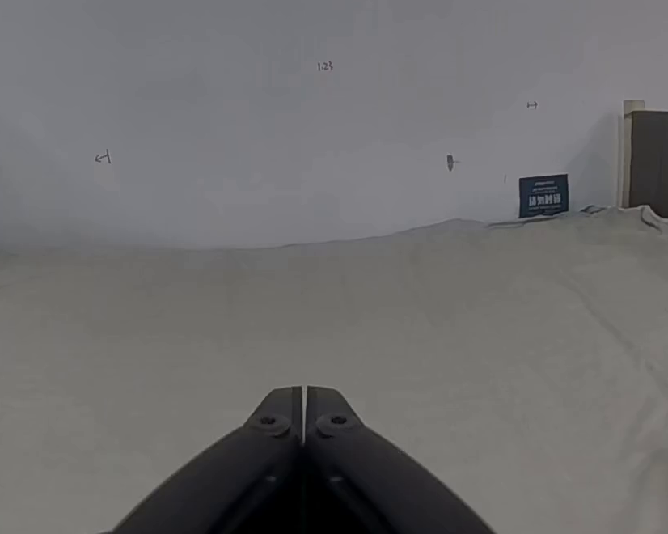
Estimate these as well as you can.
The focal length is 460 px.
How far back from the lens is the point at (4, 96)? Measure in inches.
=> 41.6 inches, roughly.
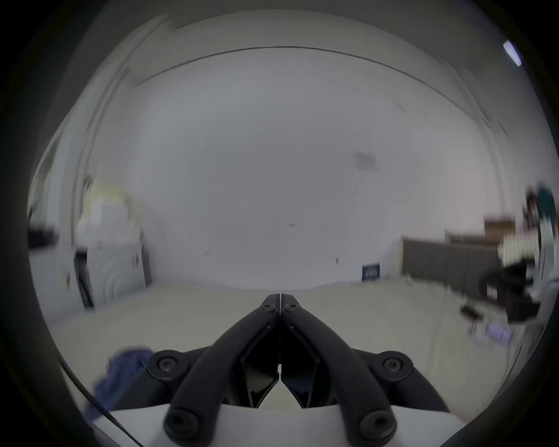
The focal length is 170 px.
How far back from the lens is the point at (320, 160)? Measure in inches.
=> 47.8 inches, roughly.
